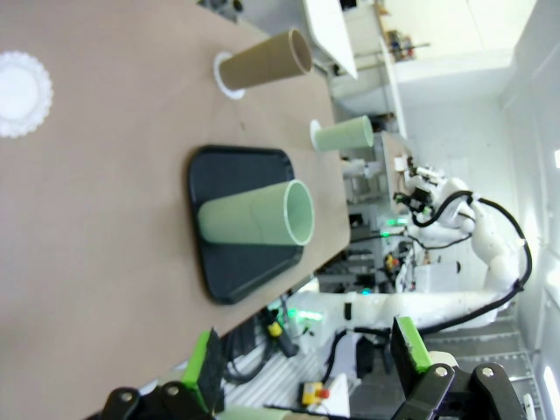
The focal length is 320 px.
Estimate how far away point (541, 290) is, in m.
3.230
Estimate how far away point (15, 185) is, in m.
0.239
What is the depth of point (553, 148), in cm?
254.3
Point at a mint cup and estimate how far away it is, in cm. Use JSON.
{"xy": [273, 214], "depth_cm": 39.1}
